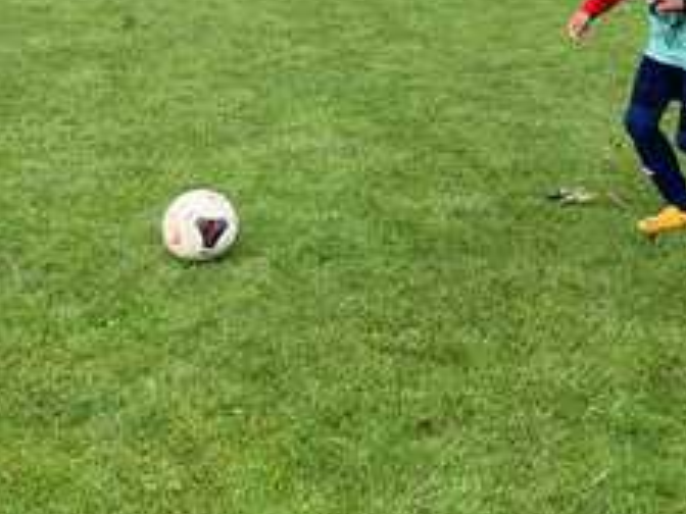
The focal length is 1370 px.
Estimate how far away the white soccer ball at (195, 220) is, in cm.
526.6
